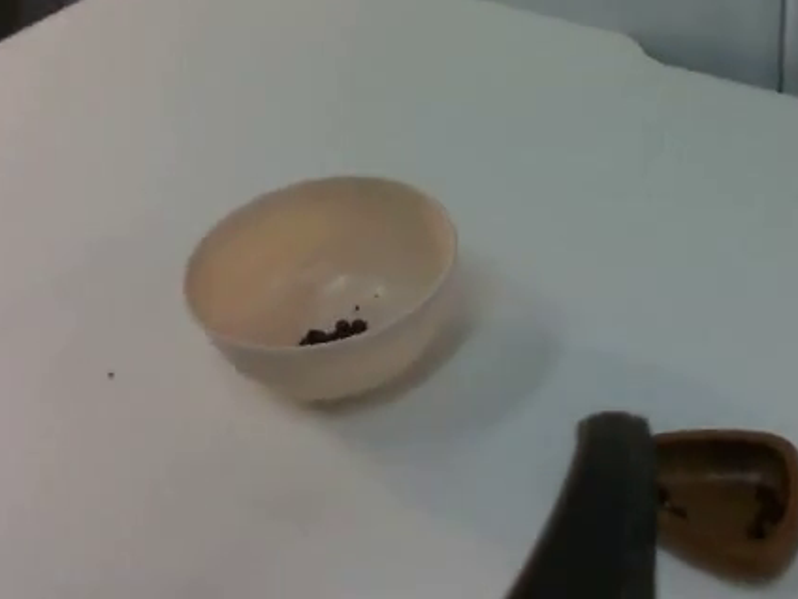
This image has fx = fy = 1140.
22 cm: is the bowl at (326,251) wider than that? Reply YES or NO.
NO
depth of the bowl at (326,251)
approx. 682 mm
